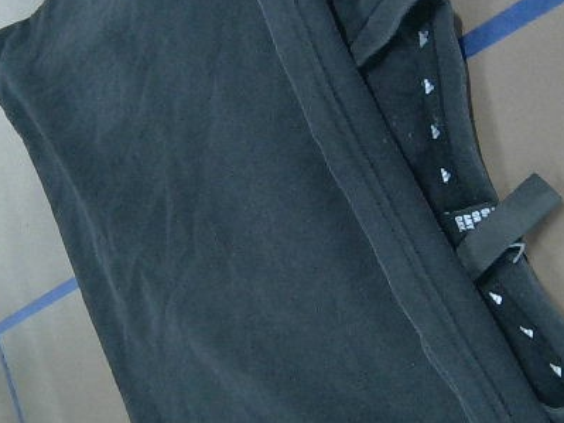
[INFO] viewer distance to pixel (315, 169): 0.339 meters.
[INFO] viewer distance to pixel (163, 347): 0.458 meters.
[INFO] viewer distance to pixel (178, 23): 0.399 meters.
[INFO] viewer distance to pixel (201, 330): 0.427 meters.
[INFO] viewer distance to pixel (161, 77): 0.416 meters.
